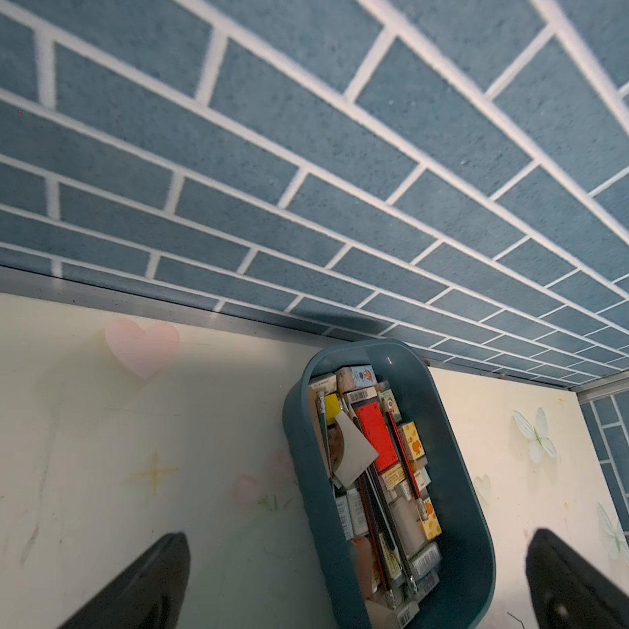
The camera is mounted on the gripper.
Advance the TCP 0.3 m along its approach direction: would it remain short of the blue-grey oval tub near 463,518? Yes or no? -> no
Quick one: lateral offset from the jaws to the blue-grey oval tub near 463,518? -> Should be 110 mm to the right.
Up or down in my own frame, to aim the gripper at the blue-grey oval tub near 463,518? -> You'd move down.
